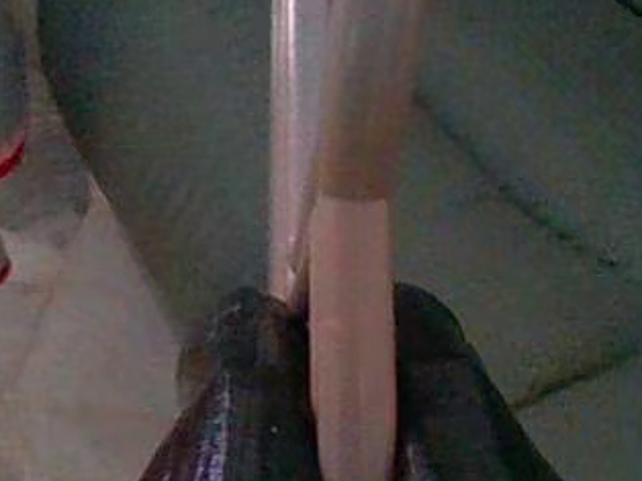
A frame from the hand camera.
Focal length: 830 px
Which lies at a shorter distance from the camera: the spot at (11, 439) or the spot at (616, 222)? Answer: spot at (616, 222)
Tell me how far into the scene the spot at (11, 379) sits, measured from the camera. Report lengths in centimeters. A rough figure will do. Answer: 85
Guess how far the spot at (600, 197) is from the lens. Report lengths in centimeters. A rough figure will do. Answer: 58
